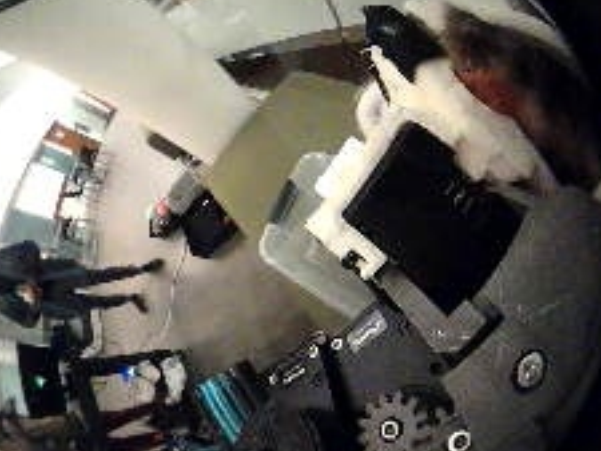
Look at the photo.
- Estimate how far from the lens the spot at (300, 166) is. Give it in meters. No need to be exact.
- 0.52 m
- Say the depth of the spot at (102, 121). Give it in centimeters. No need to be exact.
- 380 cm
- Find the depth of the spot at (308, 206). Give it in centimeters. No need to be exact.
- 61 cm
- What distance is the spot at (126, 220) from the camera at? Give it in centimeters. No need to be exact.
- 225 cm
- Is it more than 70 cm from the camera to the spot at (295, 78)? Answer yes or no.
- Yes
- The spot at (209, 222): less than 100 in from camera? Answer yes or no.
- Yes
